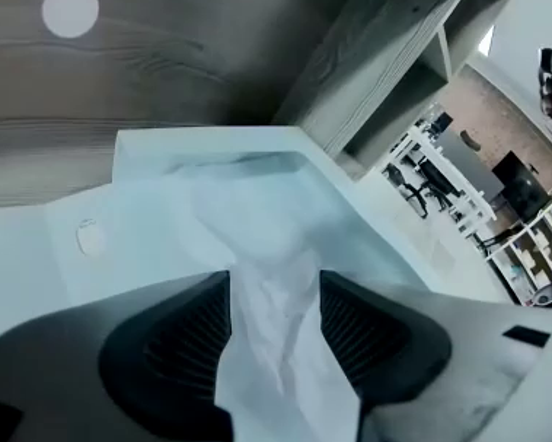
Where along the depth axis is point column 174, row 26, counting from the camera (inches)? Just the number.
6
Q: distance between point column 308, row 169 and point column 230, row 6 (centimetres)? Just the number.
20
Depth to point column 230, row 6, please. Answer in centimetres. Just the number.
15
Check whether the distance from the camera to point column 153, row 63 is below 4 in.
no
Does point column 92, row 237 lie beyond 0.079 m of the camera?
yes
